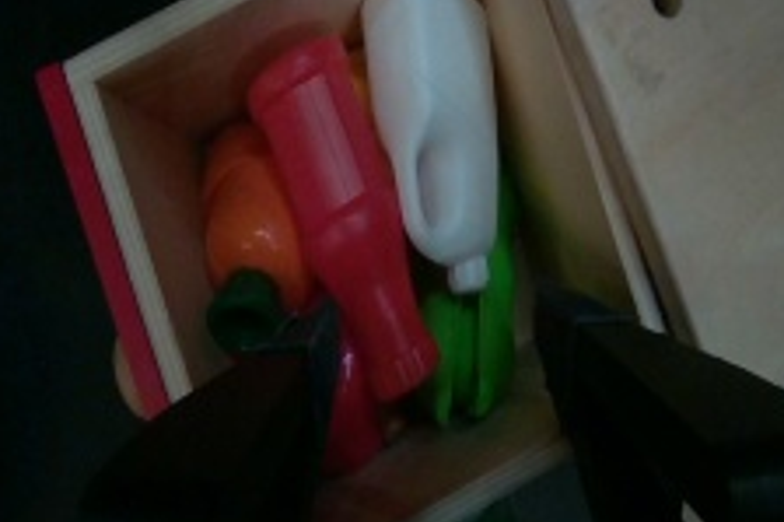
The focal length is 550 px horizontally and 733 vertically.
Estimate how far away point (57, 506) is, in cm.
19.9
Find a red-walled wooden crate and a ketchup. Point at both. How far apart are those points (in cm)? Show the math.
Red-walled wooden crate: pixel (96, 190), depth ≈ 12.6 cm
Ketchup: pixel (316, 183), depth ≈ 14.4 cm
Difference in the image plane ≈ 4.8 cm
Depth difference = 14.4 - 12.6 = 1.8 cm
Total distance = √(difference in the image plane² + depth difference²) = √(4.8² + 1.8²) = 5.1 cm
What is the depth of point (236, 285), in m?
0.15
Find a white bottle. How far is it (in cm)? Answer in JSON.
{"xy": [439, 113], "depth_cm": 15.0}
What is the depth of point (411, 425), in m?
0.18
